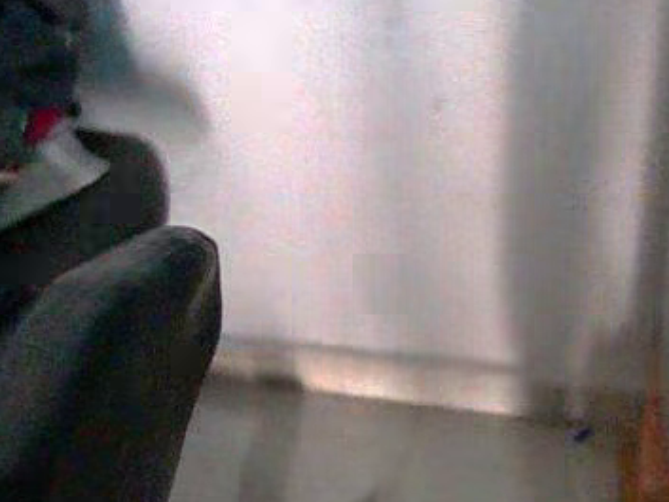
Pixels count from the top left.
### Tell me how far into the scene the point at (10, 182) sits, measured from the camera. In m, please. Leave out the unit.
0.614

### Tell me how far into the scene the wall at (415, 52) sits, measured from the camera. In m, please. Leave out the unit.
0.680

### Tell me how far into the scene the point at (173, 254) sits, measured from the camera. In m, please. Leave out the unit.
0.092

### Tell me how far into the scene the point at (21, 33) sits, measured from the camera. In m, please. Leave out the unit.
0.625

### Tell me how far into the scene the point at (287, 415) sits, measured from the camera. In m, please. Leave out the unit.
1.023

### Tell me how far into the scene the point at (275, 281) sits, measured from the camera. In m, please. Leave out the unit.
0.921

